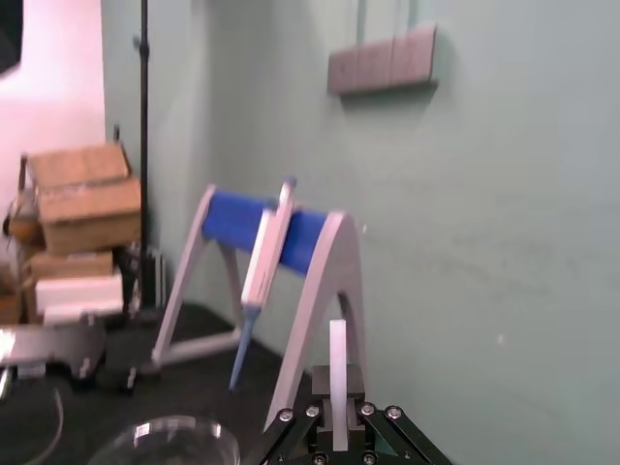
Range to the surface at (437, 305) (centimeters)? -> 72.3cm.
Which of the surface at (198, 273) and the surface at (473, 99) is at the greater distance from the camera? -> The surface at (198, 273).
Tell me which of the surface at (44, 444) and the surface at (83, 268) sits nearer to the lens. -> The surface at (44, 444).
